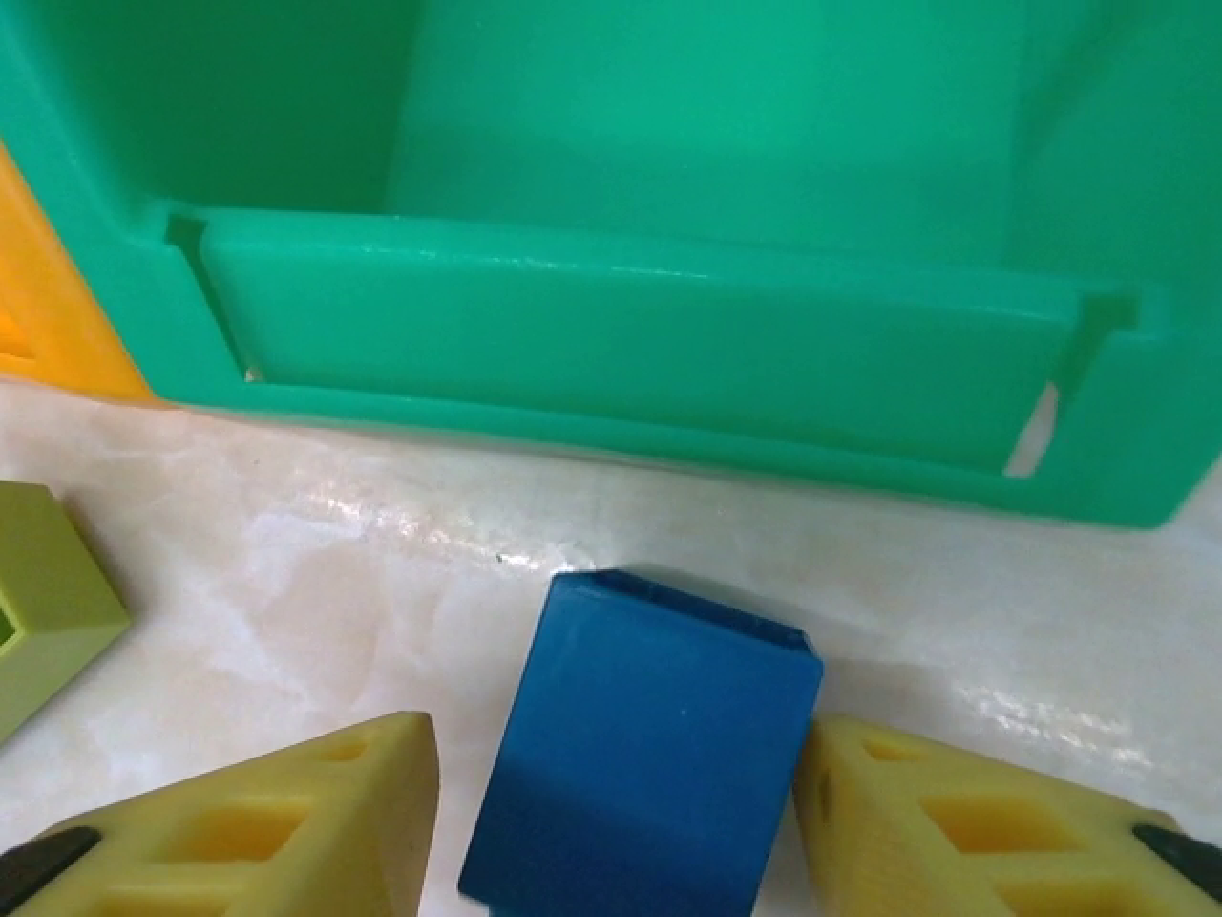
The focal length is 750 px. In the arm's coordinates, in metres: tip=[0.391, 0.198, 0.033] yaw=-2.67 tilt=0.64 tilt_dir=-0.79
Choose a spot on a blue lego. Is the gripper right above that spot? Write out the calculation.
Blue lego: at (659, 721)
Going straight down, the gripper lands at: (616, 750)
Gap right in the image ≈ 0.007 m
Gap up in the image ≈ 0.004 m
Image right, in the arm's axes = (cos(yaw), sin(yaw)) = (cos(-2.67), sin(-2.67)) = (-0.891, -0.454)
Image up, in the arm's axes = (-sin(yaw), cos(yaw)) = (0.454, -0.891)
Move = gap right × image right + gap up × image up = 0.007 × (-0.891, -0.454) + 0.004 × (0.454, -0.891) = (-0.004, -0.007) m
New position = tip + move = (0.391, 0.198) + (-0.004, -0.007) = (0.387, 0.191) m
Distance to move = √((-0.004)² + (-0.007)²) = 0.008 m
Lined up (within 0.02 m)? 0.008 < 0.02, so yes
